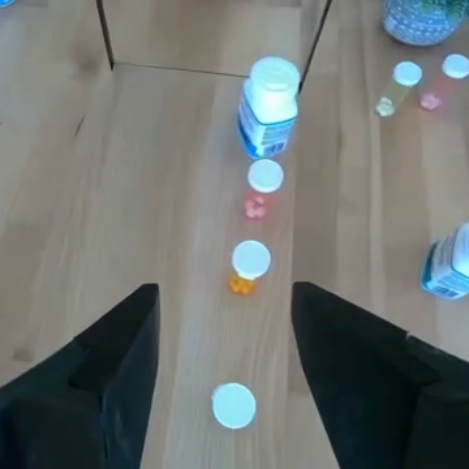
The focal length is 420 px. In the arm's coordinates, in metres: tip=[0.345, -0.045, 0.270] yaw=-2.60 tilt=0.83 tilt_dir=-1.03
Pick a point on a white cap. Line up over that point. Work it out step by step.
White cap: at (235, 403)
Spot straight below the gripper: (202, 395)
Gap right in the picture ≈ 0.019 m
Gap up in the picture ≈ -0.010 m
Picture right, in the arm's axes = (cos(yaw), sin(yaw)) = (cos(-2.60), sin(-2.60)) = (-0.857, -0.516)
Picture up, in the arm's axes = (-sin(yaw), cos(yaw)) = (0.516, -0.857)
Move = gap right × picture right + gap up × picture up = 0.019 × (-0.857, -0.516) + (-0.010) × (0.516, -0.857) = (-0.021, -0.001) m
Target = tip + move = (0.345, -0.045) + (-0.021, -0.001) = (0.324, -0.046) m
Length of the move = √((-0.021)² + (-0.001)²) = 0.021 m
Lined up before moving (within 0.02 m)? 0.021 ≥ 0.02, so no
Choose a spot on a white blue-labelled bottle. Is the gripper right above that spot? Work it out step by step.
White blue-labelled bottle: at (272, 84)
Spot straight below the gripper: (202, 395)
Gap right in the picture ≈ 0.055 m
Gap up in the picture ≈ 0.221 m
Picture right, in the arm's axes = (cos(yaw), sin(yaw)) = (cos(-2.60), sin(-2.60)) = (-0.857, -0.516)
Picture up, in the arm's axes = (-sin(yaw), cos(yaw)) = (0.516, -0.857)
Move = gap right × picture right + gap up × picture up = 0.055 × (-0.857, -0.516) + 0.221 × (0.516, -0.857) = (0.067, -0.218) m
Target = tip + move = (0.345, -0.045) + (0.067, -0.218) = (0.412, -0.263) m
Length of the move = √(0.067² + (-0.218)²) = 0.228 m
Lined up (within 0.02 m)? 0.228 ≥ 0.02, so no
